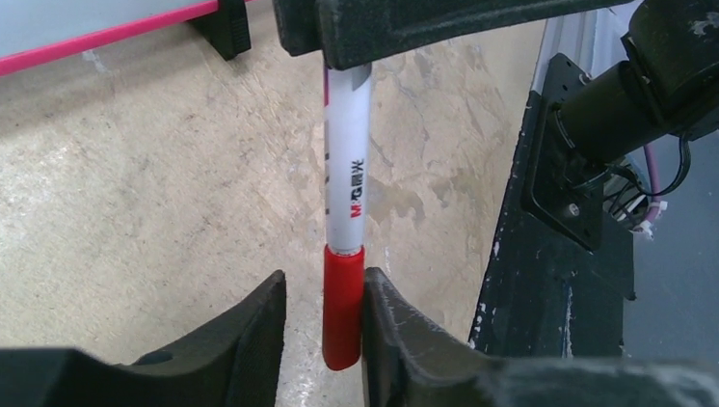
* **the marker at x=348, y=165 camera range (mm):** 91
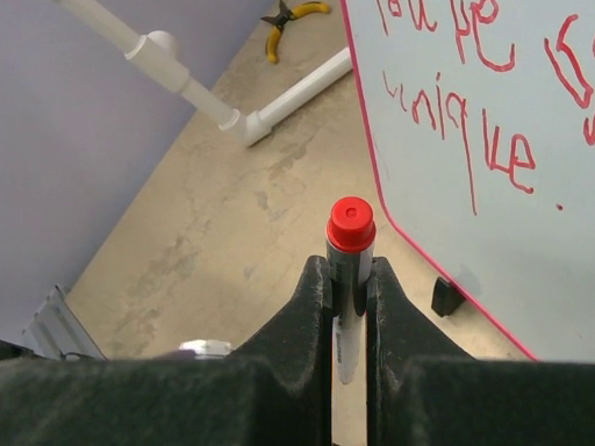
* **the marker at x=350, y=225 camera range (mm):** 108
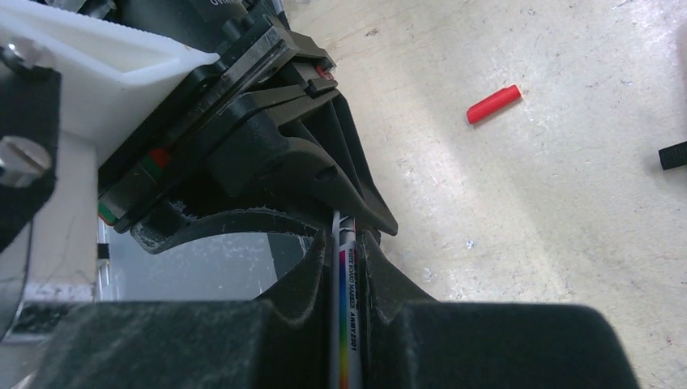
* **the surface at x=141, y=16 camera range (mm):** 107
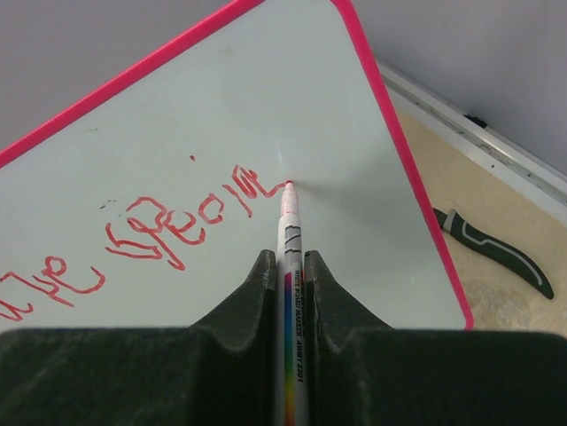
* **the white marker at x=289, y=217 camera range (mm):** 159
